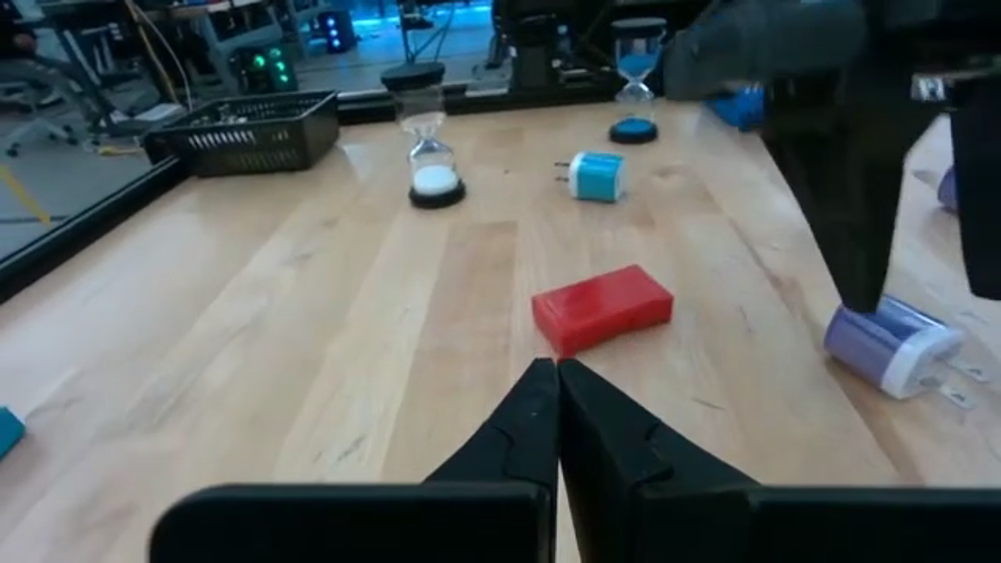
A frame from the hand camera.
[request] Sliding the red block seen at x=613, y=304 straight sideways in the image until it meets the black round top cap seen at x=415, y=75, which direction would it travel: left or right?
[reply] Left.
[request] To put the black round top cap seen at x=415, y=75 on the opposite side of the red block seen at x=613, y=304 in the camera's view, should it be moved right or left?
[reply] Right.
